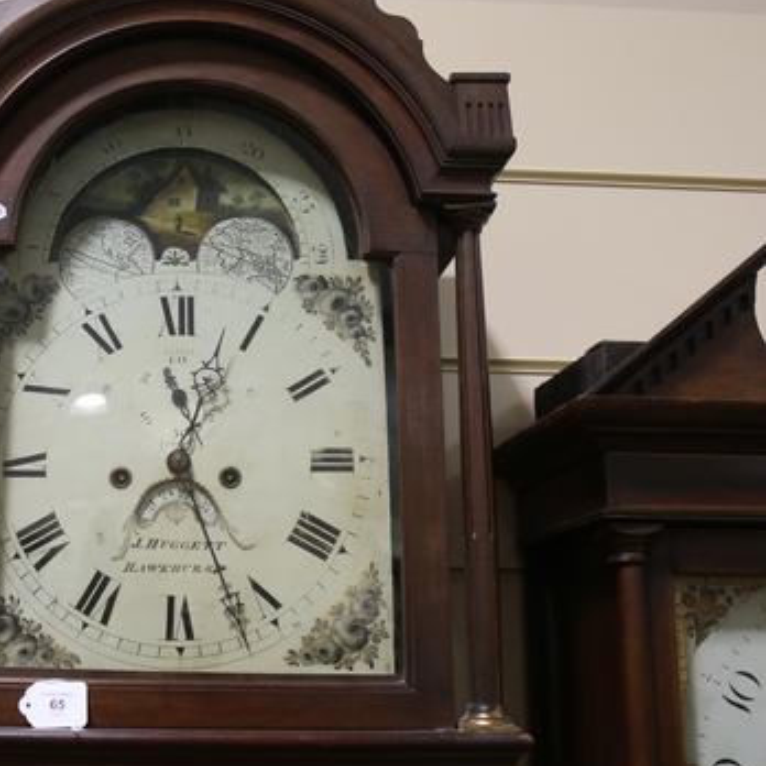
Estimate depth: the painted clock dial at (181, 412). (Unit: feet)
5.2 feet
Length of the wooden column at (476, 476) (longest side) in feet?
1.3 feet
